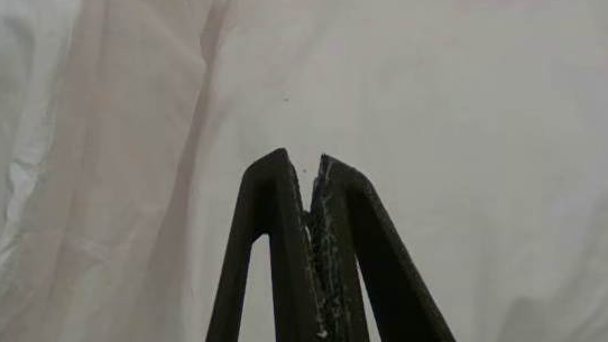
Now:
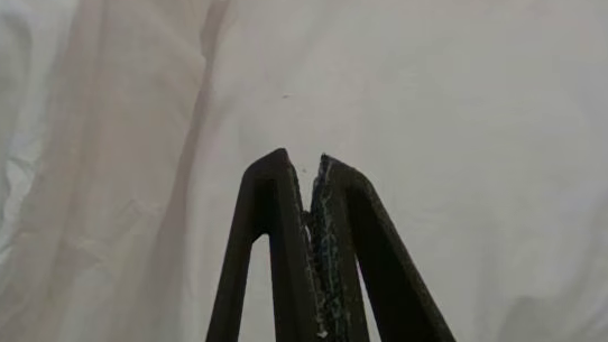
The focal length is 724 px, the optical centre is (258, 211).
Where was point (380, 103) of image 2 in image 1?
[379, 106]
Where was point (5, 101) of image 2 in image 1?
[8, 103]
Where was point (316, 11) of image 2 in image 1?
[316, 15]
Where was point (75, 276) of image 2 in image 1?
[77, 277]
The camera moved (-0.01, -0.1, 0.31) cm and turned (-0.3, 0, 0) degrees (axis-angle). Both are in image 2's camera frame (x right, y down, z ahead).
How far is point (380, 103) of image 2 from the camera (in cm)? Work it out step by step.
Match in image 1: (379, 106)
Lens distortion: small
With the camera's turn undone = (379, 106) rotated by (0.3, 0, 0) degrees = (379, 102)
Parallax in x = 379 − 380 = -1 px, too small to triangulate
Depth ≈ 36.2 cm
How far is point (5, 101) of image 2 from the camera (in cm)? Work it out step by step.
Match in image 1: (8, 103)
Lens distortion: small
With the camera's turn undone = (8, 103) rotated by (0.3, 0, 0) degrees = (8, 99)
Parallax in x = 8 − 5 = 3 px, too small to triangulate
Depth ≈ 23.9 cm
